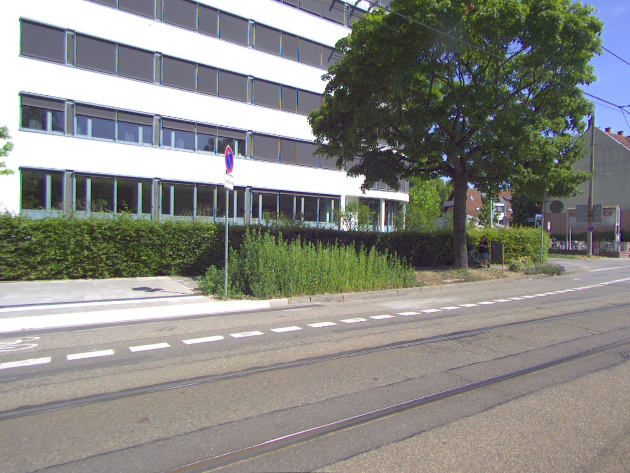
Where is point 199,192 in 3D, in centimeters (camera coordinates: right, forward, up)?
(-784, 2591, 285)

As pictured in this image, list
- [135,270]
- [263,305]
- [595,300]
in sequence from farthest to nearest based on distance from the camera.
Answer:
[135,270] → [595,300] → [263,305]

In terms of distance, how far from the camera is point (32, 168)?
19.3 meters

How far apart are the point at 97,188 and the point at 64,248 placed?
50.5 ft

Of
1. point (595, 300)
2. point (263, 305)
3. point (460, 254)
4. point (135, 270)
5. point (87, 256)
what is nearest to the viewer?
point (263, 305)

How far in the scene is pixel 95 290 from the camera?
8.51m

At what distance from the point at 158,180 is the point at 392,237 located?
12.0 metres

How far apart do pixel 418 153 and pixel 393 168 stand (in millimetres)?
1086

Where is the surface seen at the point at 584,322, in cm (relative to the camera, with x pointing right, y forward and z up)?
(474, 705, -146)

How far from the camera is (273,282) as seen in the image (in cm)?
929

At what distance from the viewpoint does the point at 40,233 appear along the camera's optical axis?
10.4 m

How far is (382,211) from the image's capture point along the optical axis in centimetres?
2873

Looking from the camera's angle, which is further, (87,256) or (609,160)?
(609,160)

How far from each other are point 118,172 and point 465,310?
17.1 metres

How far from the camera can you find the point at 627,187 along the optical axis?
49.0m

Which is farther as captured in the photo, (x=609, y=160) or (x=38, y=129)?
(x=609, y=160)

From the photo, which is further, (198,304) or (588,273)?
(588,273)

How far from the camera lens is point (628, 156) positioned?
161 feet

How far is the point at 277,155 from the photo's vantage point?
2347 cm

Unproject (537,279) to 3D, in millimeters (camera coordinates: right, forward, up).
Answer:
(7875, 14121, -1461)

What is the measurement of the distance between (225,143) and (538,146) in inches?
466

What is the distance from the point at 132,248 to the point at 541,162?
16.8m

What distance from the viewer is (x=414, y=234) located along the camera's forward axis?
18251 mm
